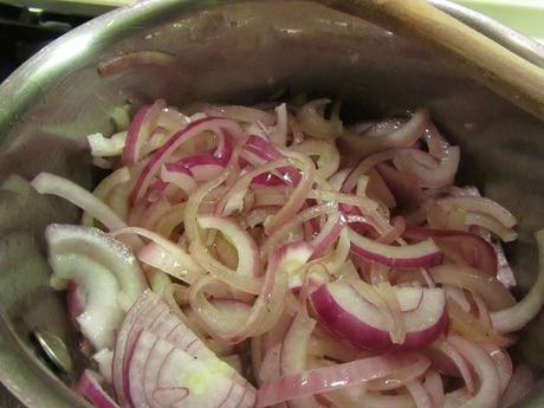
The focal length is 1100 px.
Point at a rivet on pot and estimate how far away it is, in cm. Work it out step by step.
Location: (53, 350)
Opposite edges: (37, 330), (70, 370)
Span in pixels = sqrt((70 - 37)^2 + (370 - 330)^2) = 52 px
Physical span ≈ 1.6 cm
Depth = focal length * physical span / span in pixels = 1100 * 1.6 / 52 = 33.8 cm
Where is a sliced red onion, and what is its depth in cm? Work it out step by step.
Location: (331, 377)
Opposite edges: (257, 396), (423, 357)
Span in pixels = sqrt((423 - 257)^2 + (396 - 357)^2) = 171 px
Physical span ≈ 5.0 cm
Depth = focal length * physical span / span in pixels = 1100 * 5.0 / 171 = 32.2 cm
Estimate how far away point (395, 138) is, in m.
0.386
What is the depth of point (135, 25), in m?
0.353
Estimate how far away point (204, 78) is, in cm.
38.7
